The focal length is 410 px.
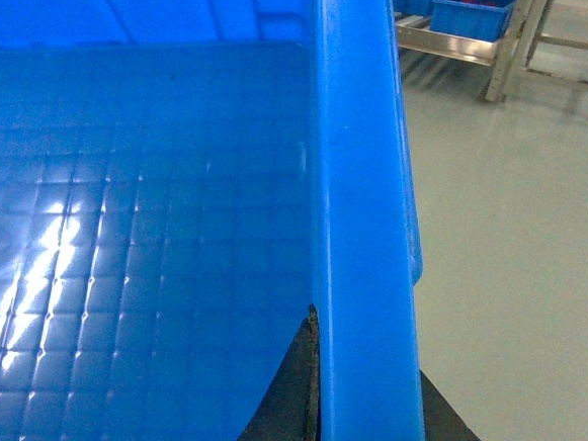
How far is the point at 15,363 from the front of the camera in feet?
0.738

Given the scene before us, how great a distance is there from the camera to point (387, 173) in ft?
0.248

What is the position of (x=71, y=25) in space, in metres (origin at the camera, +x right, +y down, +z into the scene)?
(-0.164, -0.144, 0.304)

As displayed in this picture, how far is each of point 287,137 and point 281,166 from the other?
21 millimetres

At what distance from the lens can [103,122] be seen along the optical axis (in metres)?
0.277

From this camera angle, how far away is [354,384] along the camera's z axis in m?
0.066

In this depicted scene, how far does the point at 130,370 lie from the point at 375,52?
8.08 inches

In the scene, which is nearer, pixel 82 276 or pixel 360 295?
pixel 360 295

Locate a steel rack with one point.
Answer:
(455, 49)

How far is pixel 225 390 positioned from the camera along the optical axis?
211 millimetres

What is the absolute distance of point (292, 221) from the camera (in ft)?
0.800

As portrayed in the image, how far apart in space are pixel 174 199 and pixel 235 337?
0.309ft

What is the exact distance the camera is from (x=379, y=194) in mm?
74

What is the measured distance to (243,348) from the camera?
8.58 inches

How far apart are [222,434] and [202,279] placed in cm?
8.3

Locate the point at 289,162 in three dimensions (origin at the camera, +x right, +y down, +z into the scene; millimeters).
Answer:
(-3, -37, 258)

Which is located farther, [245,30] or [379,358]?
[245,30]
